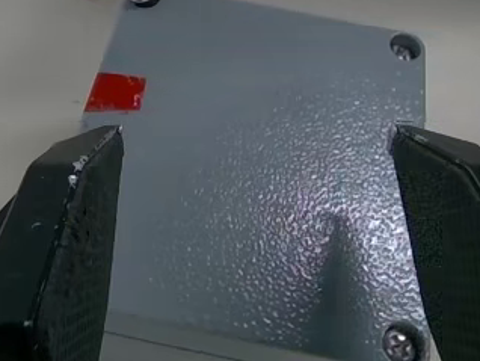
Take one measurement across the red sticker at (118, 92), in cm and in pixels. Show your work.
True span ~ 1.1 cm
Edge pixels: (91, 92), (142, 92)
Span in the image = 142 - 91 = 51 px
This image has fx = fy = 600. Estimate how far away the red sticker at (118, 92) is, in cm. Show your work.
Distance from the camera = focal length * true span / span in the image = 600 * 1.1 / 51 = 12.9 cm
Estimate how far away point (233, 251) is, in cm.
11.1
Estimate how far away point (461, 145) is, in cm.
8.4
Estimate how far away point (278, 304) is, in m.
0.105
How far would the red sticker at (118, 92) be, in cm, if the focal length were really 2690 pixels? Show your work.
Distance from the camera = focal length * true span / span in the image = 2690 * 1.1 / 51 = 58.0 cm
